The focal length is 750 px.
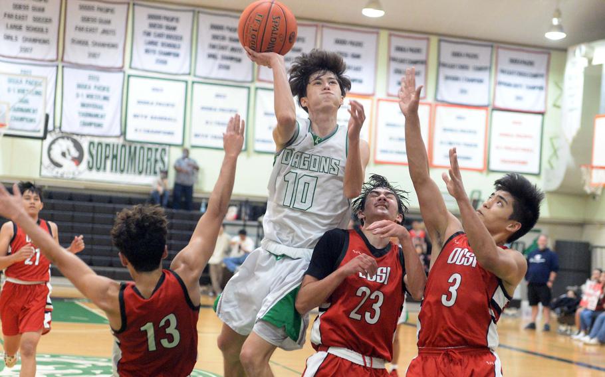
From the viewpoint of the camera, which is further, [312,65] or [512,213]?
[312,65]

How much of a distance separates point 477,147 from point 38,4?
34.8ft

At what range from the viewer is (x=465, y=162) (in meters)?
18.2

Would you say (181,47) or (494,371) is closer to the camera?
(494,371)

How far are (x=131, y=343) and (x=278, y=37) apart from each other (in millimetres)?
2111

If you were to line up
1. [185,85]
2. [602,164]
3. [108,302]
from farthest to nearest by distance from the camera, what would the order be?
[185,85], [602,164], [108,302]

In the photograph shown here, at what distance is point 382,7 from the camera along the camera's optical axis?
53.6ft

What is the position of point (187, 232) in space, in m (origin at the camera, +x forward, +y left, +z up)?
(15.90, 2.44, -0.94)

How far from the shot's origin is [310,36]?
17.5 meters

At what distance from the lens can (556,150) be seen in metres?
18.6

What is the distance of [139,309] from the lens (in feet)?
10.0

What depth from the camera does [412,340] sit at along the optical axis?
10781 millimetres

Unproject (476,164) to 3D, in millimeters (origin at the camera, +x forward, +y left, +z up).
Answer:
(18219, -4217, 572)

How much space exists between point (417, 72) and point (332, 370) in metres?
15.0

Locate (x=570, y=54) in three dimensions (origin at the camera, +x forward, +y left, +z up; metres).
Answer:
(17.89, -6.37, 3.19)

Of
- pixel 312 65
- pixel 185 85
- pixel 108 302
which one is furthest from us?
pixel 185 85

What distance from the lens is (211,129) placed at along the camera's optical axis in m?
17.0

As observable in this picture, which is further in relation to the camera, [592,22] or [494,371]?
[592,22]

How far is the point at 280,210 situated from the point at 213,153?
1298 cm

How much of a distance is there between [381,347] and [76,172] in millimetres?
13441

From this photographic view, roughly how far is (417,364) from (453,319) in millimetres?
296

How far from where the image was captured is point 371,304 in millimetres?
3822

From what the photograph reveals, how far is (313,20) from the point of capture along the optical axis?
17656 mm
